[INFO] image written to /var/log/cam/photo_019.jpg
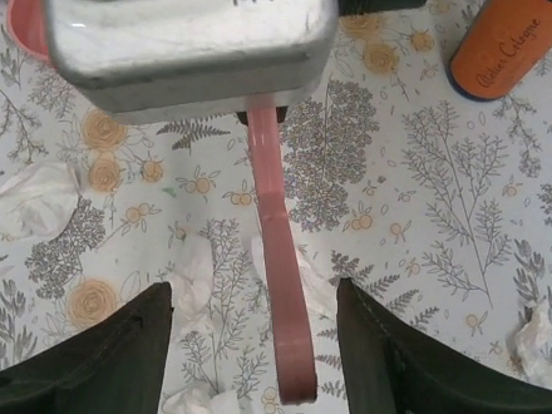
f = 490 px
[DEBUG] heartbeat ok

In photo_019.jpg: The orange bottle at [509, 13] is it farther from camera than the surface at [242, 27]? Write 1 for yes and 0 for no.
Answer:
1
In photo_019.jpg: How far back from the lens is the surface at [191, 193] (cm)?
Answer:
39.7 centimetres.
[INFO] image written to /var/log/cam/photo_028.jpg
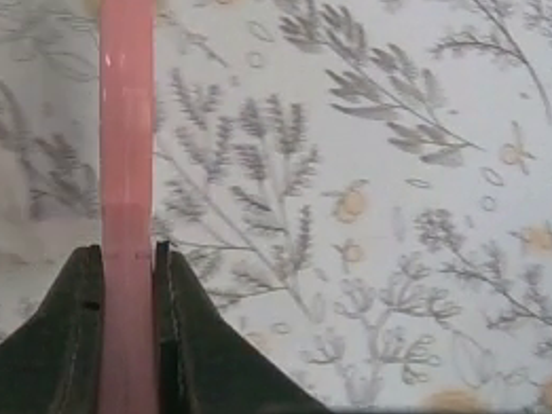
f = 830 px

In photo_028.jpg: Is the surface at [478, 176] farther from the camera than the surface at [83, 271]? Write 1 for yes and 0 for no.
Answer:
1
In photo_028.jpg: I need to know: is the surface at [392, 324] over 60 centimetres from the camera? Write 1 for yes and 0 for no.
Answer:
0
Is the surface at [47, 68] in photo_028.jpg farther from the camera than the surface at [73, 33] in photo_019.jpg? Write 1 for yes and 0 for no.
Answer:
1
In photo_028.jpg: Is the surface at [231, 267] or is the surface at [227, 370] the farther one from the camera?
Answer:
The surface at [231, 267].
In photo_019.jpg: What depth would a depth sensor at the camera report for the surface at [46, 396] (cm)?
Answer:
6.3 centimetres.
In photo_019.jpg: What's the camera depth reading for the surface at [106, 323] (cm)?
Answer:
10.6 centimetres.
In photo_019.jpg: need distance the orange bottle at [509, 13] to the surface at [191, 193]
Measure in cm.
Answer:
25.4 centimetres.
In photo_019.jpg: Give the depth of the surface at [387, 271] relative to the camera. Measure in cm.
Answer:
37.9 centimetres.
